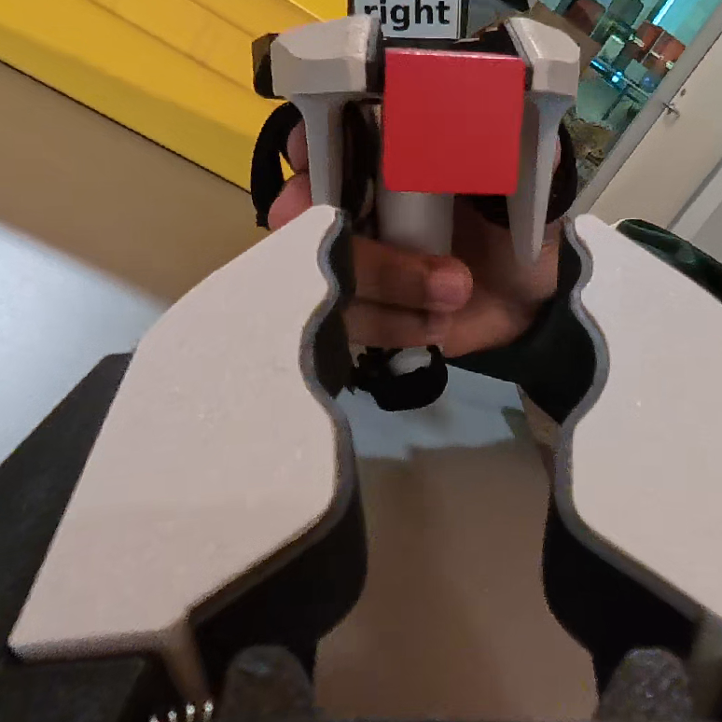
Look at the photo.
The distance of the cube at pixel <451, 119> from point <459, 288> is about 4.0 in.
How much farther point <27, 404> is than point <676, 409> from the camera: 5.7 in.
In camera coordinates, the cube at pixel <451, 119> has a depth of 5.2 in.
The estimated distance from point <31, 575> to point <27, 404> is 6.4 in.
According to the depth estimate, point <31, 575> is 3.0 in from the camera.
